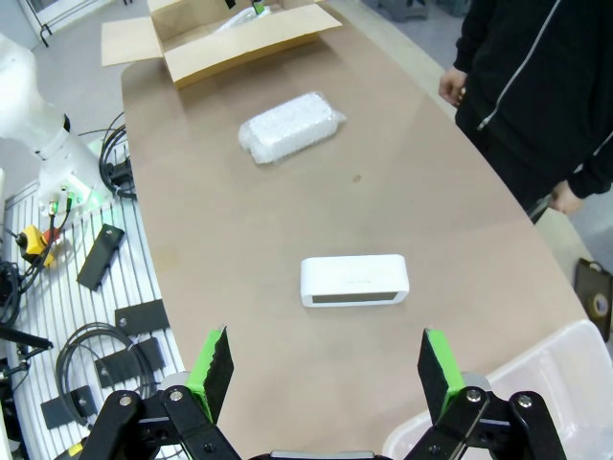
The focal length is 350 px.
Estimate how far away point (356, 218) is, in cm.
53.1
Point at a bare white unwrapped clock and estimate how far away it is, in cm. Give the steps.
Pixel: (354, 280)
Opposite edges: (299, 283), (408, 279)
Span in the image = sqrt((408 - 299)**2 + (283 - 279)**2) = 109 px
Real span ~ 13.3 cm
Distance from the camera = focal length * real span / span in the image = 350 * 13.3 / 109 = 42.7 cm
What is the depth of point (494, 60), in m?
0.557
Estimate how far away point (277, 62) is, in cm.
70.6
